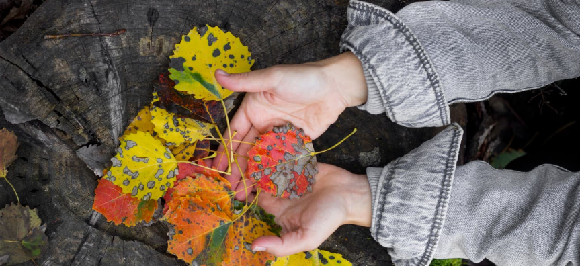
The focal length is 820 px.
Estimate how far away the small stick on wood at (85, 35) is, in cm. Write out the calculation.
Endpoints: (44, 38), (125, 32)
True size ≈ 7.8 cm
Size in the image = √((125 − 44)² + (38 − 32)²) = 81 px
Distance from the camera = focal length × true size / size in the image = 820 × 7.8 / 81 = 79.0 cm
